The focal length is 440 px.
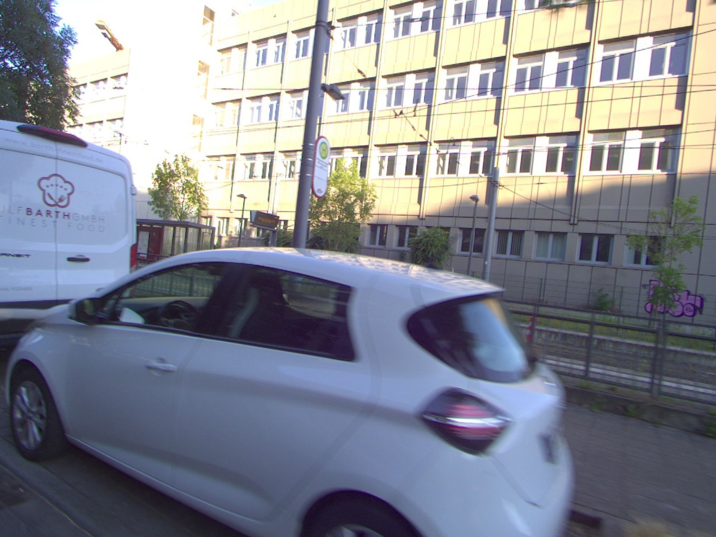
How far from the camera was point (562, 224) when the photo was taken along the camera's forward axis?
955 inches

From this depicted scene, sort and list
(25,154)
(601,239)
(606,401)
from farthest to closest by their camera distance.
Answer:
1. (601,239)
2. (606,401)
3. (25,154)

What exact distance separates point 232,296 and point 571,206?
25.2m

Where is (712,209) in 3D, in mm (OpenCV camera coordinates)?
(16559, -2632, 20940)

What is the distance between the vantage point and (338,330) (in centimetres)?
273

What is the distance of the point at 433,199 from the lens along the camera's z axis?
28.3 meters

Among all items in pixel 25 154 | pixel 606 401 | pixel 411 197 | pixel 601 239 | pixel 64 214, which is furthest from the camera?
pixel 411 197

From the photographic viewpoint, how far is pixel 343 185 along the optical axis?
2374 cm

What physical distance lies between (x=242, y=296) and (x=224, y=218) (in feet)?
125

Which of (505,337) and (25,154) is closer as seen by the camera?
(505,337)

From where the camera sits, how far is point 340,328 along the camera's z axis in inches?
107

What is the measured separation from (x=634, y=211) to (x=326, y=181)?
1974 cm

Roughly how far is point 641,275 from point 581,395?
20161 mm

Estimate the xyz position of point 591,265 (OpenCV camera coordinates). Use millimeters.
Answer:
(12247, -133, 23370)

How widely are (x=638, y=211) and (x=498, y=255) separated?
7.16 metres

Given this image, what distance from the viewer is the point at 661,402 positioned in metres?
5.23

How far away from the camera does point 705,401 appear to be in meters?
5.01

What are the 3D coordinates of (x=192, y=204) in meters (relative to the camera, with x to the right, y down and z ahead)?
(-11.59, -4.27, 30.86)

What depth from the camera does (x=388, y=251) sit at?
97.4ft

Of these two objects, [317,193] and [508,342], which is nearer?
[508,342]

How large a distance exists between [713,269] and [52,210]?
25.5 metres

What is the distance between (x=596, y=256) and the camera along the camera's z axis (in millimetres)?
23502

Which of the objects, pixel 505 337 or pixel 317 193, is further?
pixel 317 193
